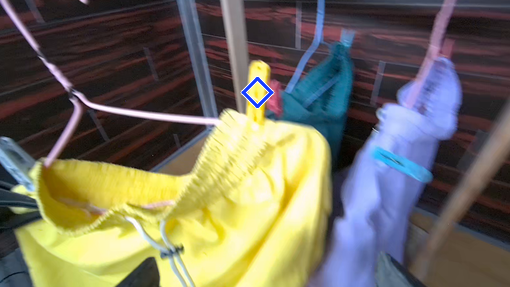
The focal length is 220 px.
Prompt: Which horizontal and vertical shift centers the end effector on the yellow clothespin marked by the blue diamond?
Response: Left 0.5 centimetres / up 3.8 centimetres.

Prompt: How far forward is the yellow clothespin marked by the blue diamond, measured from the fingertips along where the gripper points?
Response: 12.5 centimetres.

